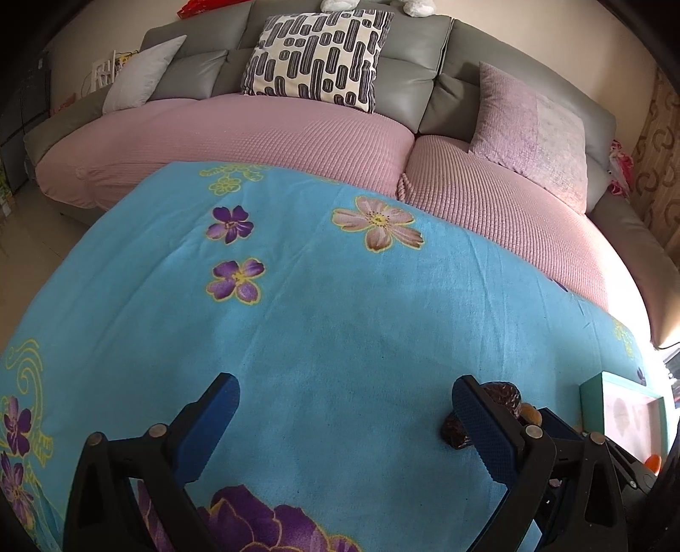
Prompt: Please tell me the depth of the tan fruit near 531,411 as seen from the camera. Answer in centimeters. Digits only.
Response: 13.7

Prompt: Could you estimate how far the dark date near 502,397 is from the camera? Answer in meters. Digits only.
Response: 0.130

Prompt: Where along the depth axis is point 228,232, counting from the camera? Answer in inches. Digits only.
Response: 7.7

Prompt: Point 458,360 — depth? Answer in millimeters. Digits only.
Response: 169

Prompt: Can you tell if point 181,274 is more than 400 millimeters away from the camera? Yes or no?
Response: no

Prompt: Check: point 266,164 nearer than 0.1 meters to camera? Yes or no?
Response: no

